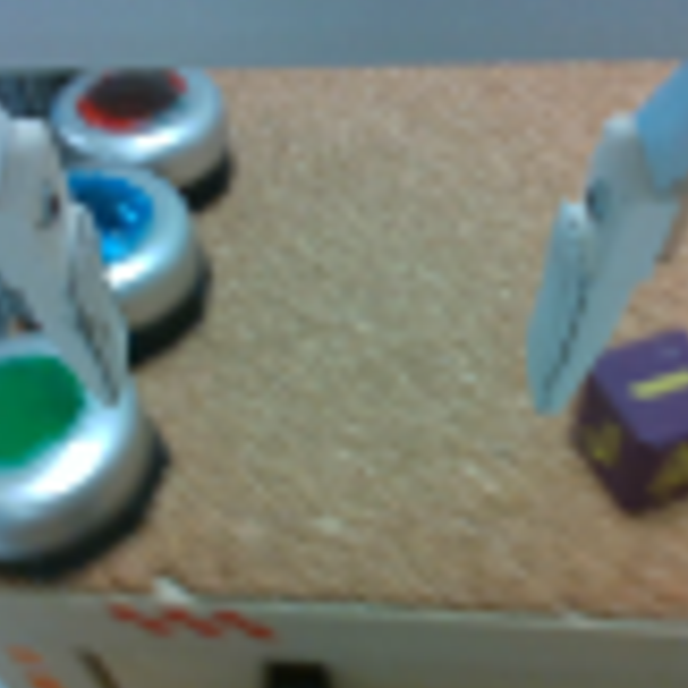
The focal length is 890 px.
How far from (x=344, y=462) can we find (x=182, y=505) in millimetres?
52

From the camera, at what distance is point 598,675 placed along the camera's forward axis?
275 millimetres

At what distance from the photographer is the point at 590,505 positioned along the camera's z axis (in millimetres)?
269

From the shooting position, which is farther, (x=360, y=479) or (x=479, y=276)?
(x=479, y=276)

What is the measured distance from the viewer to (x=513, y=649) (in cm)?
26.5

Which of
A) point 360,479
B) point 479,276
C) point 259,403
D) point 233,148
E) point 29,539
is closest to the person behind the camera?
point 29,539

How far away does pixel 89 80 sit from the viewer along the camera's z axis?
370 millimetres

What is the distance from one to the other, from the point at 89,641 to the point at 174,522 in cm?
5.0

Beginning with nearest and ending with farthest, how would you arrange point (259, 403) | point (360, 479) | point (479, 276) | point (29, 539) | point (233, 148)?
point (29, 539)
point (360, 479)
point (259, 403)
point (479, 276)
point (233, 148)

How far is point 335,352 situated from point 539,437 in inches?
3.02

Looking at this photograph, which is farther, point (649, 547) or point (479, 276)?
point (479, 276)

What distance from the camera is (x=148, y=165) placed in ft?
1.129

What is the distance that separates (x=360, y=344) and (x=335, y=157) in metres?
0.110

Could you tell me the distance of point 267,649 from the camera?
28.1 centimetres

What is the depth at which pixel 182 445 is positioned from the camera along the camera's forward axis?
11.52 inches

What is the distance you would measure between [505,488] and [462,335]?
0.065 metres

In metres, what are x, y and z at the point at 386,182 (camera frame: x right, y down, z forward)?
(0.018, -0.068, 0.377)

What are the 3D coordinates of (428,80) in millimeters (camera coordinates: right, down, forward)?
(40, -125, 426)

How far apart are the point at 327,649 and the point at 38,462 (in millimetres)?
105

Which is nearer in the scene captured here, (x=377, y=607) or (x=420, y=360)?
(x=377, y=607)

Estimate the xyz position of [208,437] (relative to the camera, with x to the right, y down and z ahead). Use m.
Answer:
(-0.045, 0.031, 0.294)

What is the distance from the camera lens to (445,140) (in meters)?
0.395

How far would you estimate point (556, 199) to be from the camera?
0.364 m
